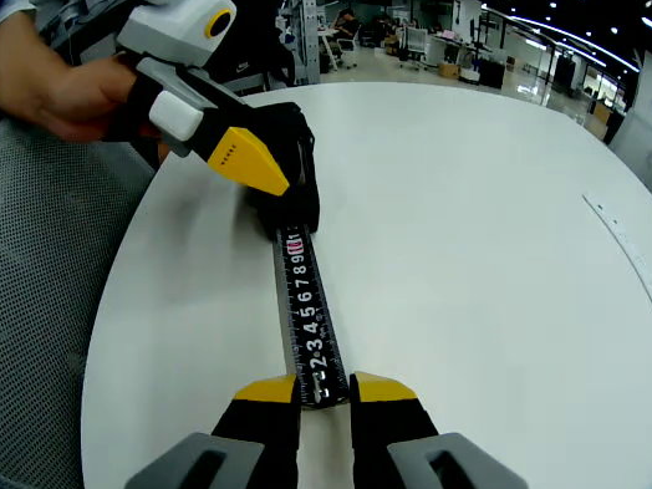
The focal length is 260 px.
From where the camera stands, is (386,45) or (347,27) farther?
(386,45)

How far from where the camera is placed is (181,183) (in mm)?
266

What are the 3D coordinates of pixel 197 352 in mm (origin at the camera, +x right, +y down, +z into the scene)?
(-79, 66, 139)

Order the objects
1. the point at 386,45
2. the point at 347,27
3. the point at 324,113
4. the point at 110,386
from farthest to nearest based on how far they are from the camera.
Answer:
the point at 386,45, the point at 347,27, the point at 324,113, the point at 110,386

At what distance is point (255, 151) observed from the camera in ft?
0.444

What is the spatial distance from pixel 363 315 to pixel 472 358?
0.074 meters

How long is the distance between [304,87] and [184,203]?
0.400m

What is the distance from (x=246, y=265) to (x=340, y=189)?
10.9 centimetres

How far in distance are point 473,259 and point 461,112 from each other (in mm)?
361

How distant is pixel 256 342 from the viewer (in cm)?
14.4

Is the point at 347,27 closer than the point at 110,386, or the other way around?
the point at 110,386

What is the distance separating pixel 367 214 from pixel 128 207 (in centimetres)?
27.4

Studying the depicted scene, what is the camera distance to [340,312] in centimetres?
15.6

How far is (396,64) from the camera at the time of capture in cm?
385.6

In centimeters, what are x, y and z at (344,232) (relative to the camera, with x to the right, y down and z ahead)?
(1.4, -1.0, 20.2)

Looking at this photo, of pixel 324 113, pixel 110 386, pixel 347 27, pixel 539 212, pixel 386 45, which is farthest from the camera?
pixel 386 45

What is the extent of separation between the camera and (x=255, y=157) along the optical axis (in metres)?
0.137

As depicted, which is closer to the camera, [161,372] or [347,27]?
[161,372]

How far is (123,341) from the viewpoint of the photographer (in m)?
0.140

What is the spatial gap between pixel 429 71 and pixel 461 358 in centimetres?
505.8

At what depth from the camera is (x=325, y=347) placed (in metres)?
0.125

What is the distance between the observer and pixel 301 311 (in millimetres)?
140

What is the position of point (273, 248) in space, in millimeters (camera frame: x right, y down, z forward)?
(-39, 3, 192)
